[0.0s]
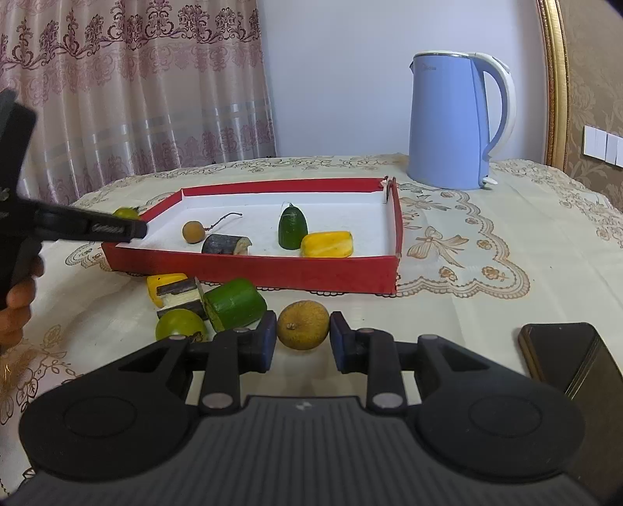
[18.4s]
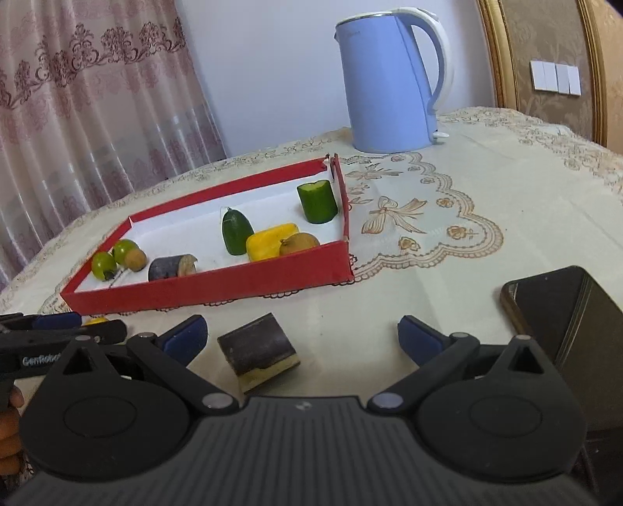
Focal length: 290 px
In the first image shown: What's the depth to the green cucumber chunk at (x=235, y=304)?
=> 0.189 m
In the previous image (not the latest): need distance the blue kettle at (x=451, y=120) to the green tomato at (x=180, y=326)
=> 0.455 m
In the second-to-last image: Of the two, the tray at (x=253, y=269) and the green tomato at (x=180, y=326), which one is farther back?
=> The tray
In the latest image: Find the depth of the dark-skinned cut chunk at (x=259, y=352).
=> 0.138 m
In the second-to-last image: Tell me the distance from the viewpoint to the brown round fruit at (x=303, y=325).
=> 0.132 m
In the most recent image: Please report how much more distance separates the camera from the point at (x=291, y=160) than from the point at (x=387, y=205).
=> 0.235 m
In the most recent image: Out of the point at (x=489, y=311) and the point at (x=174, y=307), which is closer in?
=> The point at (x=489, y=311)
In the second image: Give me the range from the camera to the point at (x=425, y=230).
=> 0.233 m
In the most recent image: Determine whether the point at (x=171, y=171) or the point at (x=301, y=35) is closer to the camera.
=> The point at (x=301, y=35)
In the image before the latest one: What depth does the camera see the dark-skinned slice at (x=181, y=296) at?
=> 0.194 m
